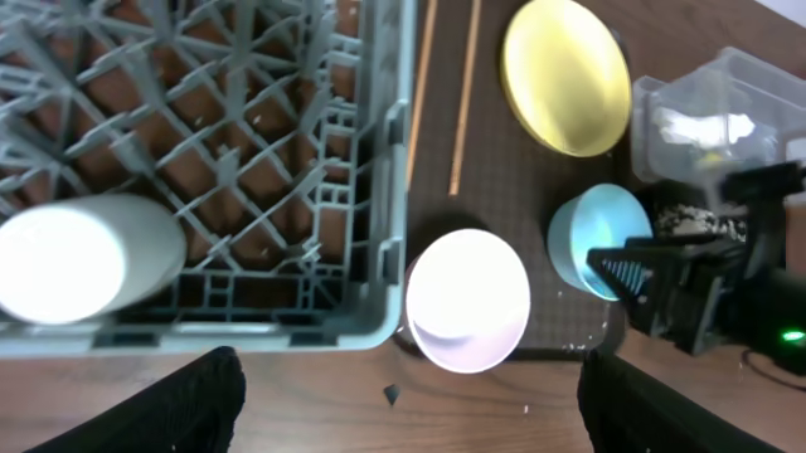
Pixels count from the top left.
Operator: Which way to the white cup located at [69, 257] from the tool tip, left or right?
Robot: left
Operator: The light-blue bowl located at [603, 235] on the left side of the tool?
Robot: nope
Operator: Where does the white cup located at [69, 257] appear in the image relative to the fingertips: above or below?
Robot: above
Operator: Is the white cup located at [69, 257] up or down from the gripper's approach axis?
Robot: down
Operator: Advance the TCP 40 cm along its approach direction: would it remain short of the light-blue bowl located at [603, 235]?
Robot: nope
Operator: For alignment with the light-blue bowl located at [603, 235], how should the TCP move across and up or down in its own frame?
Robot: right by 20.3 cm / down by 12.0 cm
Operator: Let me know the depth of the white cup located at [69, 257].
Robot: about 19.2 cm
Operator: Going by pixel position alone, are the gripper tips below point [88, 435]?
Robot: nope
